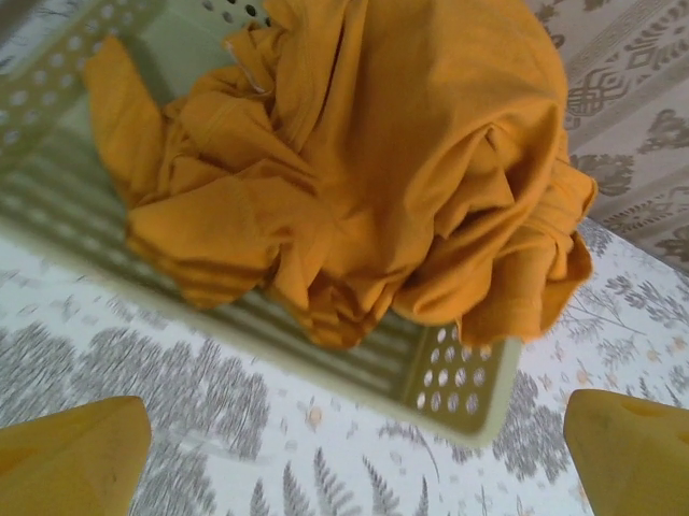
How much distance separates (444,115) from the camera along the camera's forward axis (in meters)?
0.176

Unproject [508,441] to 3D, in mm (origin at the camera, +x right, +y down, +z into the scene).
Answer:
(113, 129, 293)

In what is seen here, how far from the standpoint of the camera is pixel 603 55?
0.918 feet

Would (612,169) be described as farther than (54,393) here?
Yes

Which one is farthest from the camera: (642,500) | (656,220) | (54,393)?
(656,220)

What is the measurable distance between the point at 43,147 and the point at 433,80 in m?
0.220

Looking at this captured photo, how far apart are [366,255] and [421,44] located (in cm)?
12.2

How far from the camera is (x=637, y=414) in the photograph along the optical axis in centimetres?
7.6

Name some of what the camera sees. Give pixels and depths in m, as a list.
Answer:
- t-shirt (366,161): 0.236 m

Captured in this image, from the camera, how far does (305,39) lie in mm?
230

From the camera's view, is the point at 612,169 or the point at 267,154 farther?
the point at 612,169

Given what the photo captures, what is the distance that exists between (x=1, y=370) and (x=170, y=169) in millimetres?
130

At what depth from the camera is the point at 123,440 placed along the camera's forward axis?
0.281 ft

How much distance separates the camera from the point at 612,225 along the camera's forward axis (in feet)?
1.385

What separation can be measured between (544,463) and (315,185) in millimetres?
254

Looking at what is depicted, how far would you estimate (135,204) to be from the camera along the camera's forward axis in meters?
0.231

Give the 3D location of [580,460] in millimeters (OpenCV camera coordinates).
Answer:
(50, 43, 89)

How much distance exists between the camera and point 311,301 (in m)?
0.237
